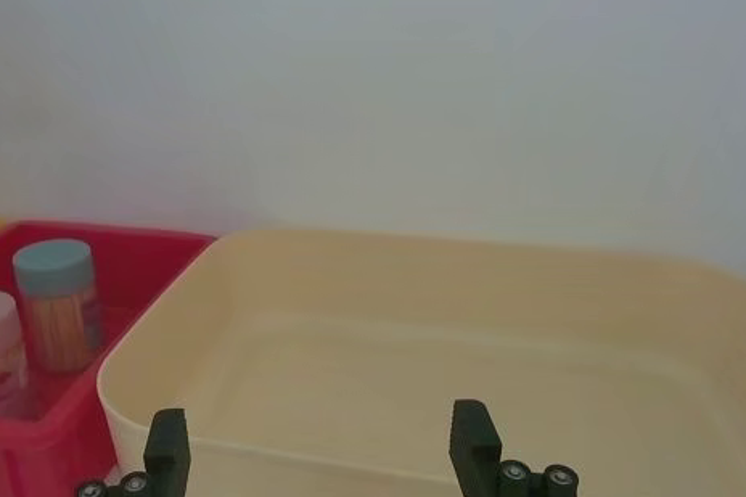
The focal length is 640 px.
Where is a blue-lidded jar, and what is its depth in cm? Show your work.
Pixel: (55, 277)
Endpoints: (48, 240), (74, 371)
Apparent size = √((74 - 48)² + (371 - 240)²) = 134 px
Actual size ≈ 9.1 cm
Distance = focal length × actual size / apparent size = 640 × 9.1 / 134 = 43.5 cm
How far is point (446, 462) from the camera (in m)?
0.361
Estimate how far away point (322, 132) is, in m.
0.456
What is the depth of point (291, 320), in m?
0.496
